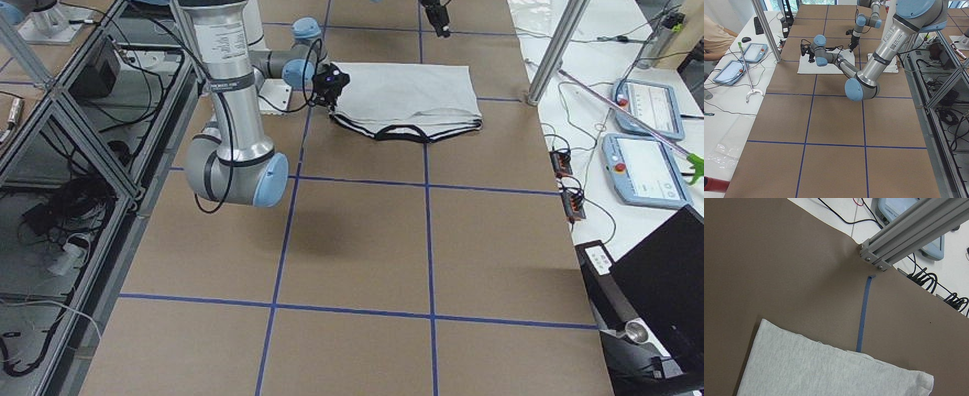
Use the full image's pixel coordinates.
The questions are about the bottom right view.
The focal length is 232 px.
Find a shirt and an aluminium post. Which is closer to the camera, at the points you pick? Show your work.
Shirt: at (823, 393), depth ≈ 33.2 cm
Aluminium post: at (908, 228), depth ≈ 36.7 cm
Depths: 33.2 < 36.7
Answer: shirt
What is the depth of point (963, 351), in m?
0.556
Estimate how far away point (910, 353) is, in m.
0.456
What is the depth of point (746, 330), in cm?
30.2
